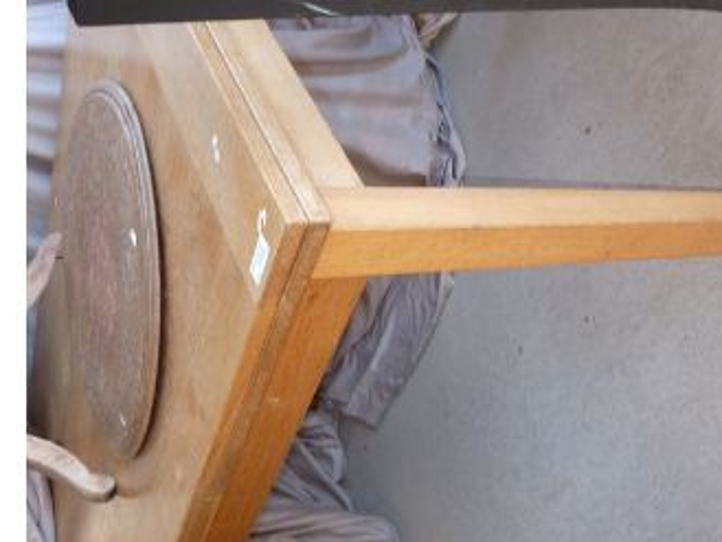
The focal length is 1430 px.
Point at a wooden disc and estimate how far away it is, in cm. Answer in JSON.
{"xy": [113, 266], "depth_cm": 187.3}
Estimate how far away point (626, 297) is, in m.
2.08
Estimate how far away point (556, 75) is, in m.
2.27
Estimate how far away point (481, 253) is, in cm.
140.9
